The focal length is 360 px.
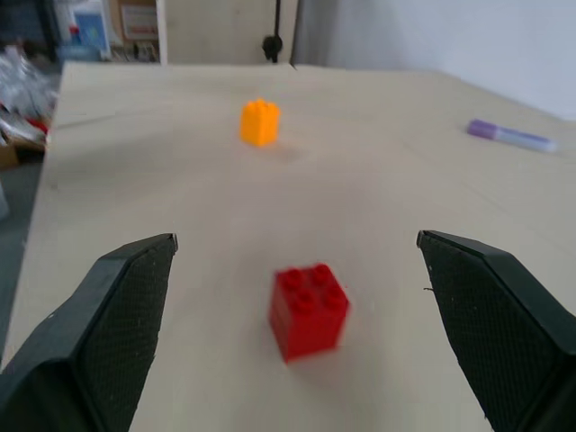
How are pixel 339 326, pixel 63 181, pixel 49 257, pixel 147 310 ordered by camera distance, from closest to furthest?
pixel 147 310 → pixel 339 326 → pixel 49 257 → pixel 63 181

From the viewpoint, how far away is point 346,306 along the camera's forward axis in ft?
0.548

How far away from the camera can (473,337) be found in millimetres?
75

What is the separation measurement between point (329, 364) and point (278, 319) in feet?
0.116

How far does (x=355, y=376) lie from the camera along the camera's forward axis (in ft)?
0.580

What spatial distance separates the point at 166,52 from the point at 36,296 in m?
1.069

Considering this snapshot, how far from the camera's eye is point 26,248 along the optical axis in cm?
23.1

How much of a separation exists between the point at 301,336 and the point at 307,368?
23 millimetres

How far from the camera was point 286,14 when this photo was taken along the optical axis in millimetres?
1068

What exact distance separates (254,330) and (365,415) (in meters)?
0.069

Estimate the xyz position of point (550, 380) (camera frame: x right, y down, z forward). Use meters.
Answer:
(0.044, 0.027, 0.057)

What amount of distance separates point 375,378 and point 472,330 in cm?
11.6

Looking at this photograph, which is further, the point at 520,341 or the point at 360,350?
the point at 360,350

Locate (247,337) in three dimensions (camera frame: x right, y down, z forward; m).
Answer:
(-0.018, 0.066, 0.190)

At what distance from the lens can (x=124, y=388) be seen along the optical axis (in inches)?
2.70

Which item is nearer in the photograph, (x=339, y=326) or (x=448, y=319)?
(x=448, y=319)

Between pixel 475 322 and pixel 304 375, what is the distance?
119 millimetres

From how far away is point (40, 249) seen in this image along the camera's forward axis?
0.758 feet

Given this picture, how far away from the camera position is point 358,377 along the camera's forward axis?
0.176 metres

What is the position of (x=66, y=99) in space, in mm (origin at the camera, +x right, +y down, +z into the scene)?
(-278, -148, 455)

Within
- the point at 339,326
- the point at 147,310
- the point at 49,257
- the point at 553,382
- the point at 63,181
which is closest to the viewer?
the point at 553,382

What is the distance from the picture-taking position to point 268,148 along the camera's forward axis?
1.275ft
